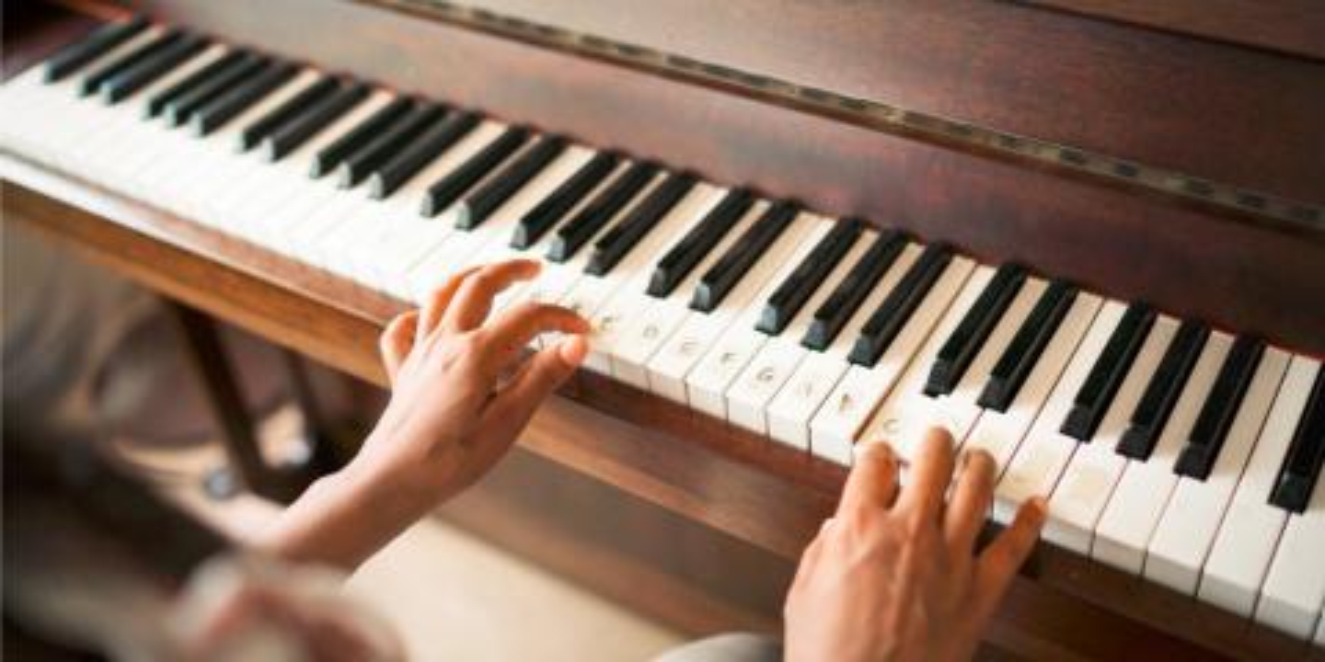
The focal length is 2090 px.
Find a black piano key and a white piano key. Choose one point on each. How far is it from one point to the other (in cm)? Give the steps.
Black piano key: at (1163, 393), depth ≈ 107.9 cm
White piano key: at (1254, 500), depth ≈ 102.3 cm
Difference across the image ≈ 6.0 cm
Depth difference = 107.9 − 102.3 = 5.6 cm
Straight-line distance = √(difference across the image² + depth difference²) = √(6.0² + 5.6²) = 8.2 cm
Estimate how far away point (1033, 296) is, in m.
1.156
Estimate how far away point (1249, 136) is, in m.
1.064
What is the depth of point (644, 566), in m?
1.569
